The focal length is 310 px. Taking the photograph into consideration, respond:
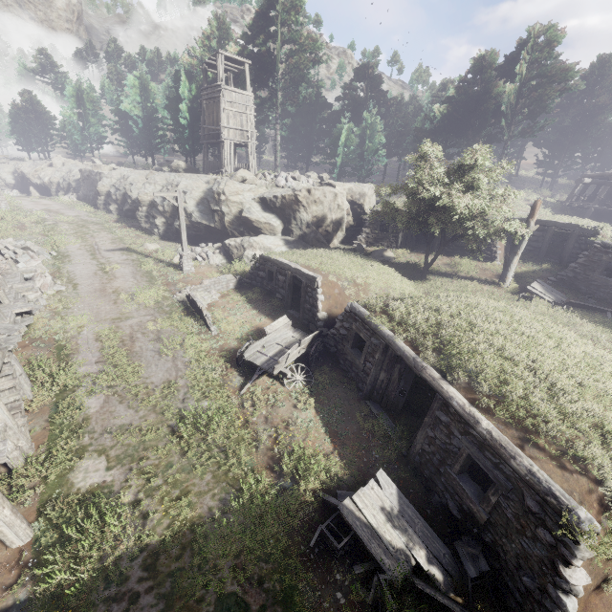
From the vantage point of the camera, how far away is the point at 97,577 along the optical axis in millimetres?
6070

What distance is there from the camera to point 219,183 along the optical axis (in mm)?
21625

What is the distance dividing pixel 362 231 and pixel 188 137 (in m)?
24.1

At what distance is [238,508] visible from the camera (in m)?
7.20

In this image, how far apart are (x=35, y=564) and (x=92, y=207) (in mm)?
34330

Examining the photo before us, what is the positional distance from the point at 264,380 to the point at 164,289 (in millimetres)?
8954

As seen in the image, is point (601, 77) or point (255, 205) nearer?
point (255, 205)

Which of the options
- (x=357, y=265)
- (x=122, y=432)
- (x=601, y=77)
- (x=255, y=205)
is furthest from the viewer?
(x=601, y=77)

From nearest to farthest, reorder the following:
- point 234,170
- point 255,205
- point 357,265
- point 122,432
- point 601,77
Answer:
point 122,432 → point 357,265 → point 255,205 → point 234,170 → point 601,77

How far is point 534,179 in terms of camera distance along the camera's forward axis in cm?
6041

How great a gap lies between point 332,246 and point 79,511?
2113 centimetres

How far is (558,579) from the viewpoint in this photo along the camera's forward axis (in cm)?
552

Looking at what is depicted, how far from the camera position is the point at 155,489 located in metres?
7.67

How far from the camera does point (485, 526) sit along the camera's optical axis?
6980 millimetres

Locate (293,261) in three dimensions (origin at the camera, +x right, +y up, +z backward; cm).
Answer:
(-67, 230, -1585)

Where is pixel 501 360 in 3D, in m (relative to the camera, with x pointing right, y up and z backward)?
(5.42, -1.50, -8.48)

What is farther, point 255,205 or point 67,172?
point 67,172

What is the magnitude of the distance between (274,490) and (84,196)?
41.8m

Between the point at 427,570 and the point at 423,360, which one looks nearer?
the point at 427,570

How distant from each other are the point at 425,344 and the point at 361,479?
4279 mm

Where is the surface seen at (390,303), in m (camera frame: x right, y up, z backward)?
(3.04, 0.09, -10.98)

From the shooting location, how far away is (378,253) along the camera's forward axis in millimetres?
21828

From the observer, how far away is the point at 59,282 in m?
16.1
